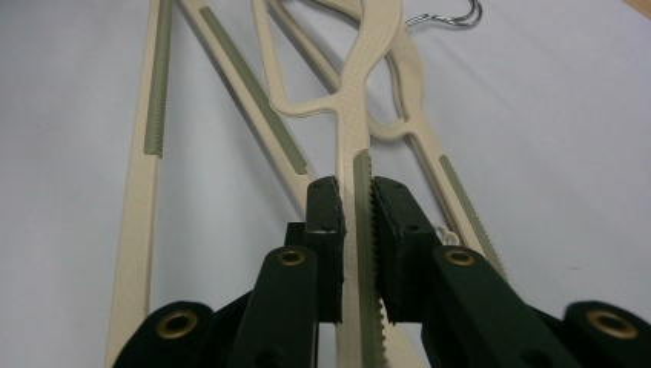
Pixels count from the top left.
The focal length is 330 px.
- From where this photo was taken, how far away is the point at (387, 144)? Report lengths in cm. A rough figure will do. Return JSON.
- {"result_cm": 20}
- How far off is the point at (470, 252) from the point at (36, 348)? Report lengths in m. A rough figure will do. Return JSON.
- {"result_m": 0.18}
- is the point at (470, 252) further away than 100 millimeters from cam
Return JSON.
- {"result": false}
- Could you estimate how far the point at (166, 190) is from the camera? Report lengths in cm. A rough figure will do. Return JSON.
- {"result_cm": 18}
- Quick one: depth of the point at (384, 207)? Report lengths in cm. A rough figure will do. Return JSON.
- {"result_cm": 9}
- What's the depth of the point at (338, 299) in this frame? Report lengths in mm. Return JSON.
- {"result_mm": 76}
